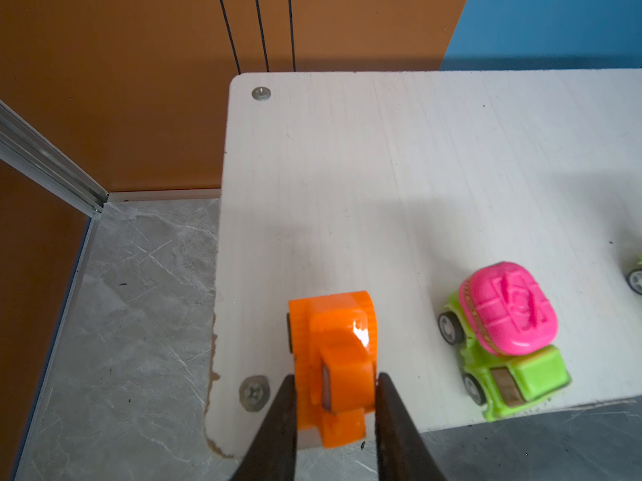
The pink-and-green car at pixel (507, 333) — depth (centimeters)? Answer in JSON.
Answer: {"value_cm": 8.7}
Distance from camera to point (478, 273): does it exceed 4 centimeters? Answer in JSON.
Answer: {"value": true}
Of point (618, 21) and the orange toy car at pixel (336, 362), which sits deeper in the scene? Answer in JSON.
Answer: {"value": "point (618, 21)"}
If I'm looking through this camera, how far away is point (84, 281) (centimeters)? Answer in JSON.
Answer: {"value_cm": 48.5}
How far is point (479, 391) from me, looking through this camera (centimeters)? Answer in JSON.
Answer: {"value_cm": 10.2}
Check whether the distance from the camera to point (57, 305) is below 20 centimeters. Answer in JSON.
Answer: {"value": false}
